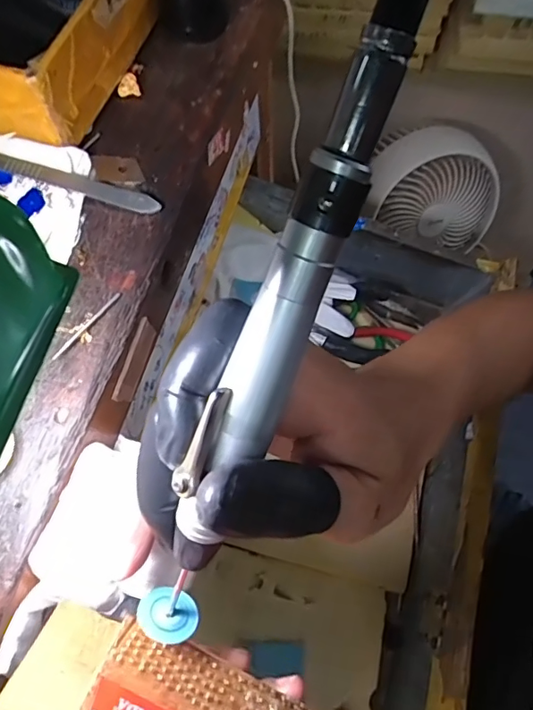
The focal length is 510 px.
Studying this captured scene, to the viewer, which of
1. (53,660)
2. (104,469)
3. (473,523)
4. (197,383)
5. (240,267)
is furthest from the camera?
(240,267)

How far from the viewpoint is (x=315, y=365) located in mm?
164

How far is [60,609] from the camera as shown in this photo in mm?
200

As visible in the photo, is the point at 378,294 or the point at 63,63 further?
the point at 378,294

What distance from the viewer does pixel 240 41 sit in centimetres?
31.2

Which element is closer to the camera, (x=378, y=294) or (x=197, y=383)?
(x=197, y=383)

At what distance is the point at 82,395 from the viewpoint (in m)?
0.235

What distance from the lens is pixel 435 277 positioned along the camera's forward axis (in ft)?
1.716

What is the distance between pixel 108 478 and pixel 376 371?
0.446ft

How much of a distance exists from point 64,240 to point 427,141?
0.445 meters

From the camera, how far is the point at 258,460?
0.493 feet

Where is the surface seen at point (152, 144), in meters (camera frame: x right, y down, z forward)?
(-0.064, -0.118, 0.285)

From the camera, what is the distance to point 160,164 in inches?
11.06

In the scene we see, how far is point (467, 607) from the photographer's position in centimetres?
37.8

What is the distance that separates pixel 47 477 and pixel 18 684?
0.076 meters

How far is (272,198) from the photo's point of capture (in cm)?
48.4

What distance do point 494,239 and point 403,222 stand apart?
284 millimetres

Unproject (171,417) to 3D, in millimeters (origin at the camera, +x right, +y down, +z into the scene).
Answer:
(-28, 18, 150)

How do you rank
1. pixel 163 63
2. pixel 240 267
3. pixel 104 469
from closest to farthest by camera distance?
pixel 104 469, pixel 163 63, pixel 240 267

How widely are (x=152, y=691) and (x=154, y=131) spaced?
10.64 inches

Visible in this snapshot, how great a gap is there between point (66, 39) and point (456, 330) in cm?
26.1

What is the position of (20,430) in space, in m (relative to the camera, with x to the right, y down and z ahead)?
(-0.110, 0.034, 0.227)

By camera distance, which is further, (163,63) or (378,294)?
(378,294)
